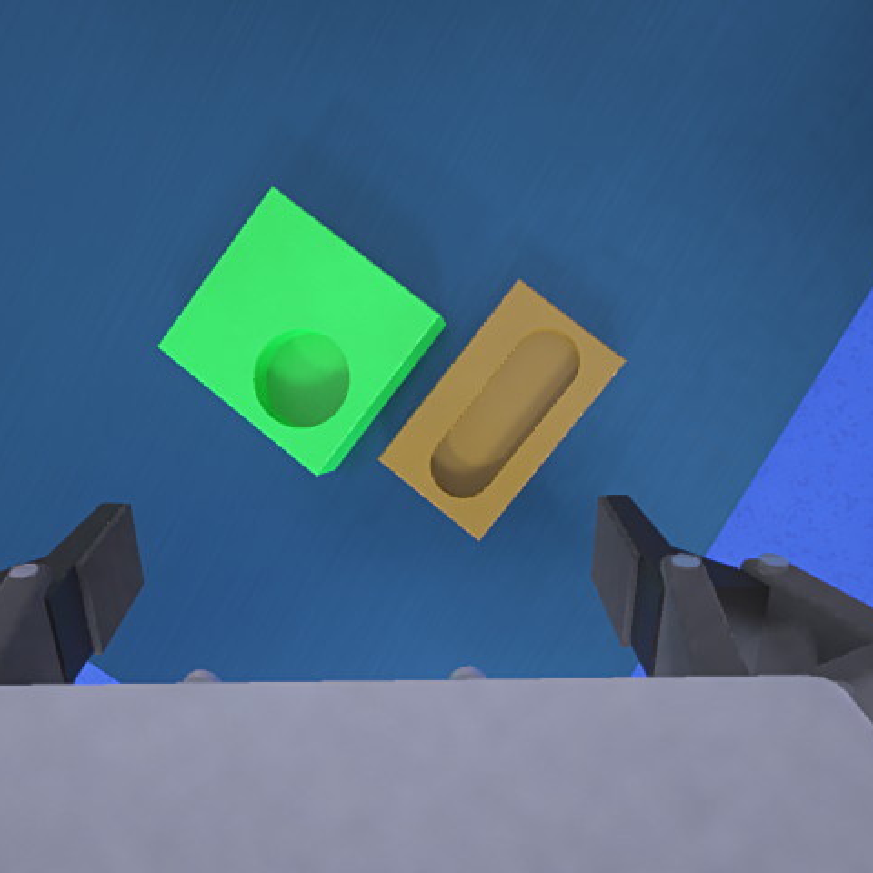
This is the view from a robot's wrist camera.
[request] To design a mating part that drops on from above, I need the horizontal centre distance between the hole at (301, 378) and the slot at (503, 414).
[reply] roughly 2.7 in
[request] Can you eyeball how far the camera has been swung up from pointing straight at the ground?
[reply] roughly 6 degrees
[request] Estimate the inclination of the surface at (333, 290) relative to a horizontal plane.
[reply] roughly 0 degrees
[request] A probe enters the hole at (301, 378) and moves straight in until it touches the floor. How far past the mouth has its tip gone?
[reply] roughly 0.6 in
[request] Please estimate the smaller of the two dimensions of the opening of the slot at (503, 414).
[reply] roughly 0.9 in
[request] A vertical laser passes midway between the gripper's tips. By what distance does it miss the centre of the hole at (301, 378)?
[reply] roughly 2.2 in
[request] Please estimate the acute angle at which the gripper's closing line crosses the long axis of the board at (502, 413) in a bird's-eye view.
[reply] roughly 51 degrees
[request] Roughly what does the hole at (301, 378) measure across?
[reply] roughly 1.3 in
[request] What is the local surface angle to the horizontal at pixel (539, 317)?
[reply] roughly 0 degrees
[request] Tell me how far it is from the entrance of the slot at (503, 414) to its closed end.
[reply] roughly 0.3 in
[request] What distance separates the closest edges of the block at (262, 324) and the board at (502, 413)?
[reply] roughly 0.5 in
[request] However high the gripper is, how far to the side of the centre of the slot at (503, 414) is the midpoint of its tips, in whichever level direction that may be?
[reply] roughly 1.6 in
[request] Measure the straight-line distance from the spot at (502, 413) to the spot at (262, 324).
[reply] roughly 3.5 in
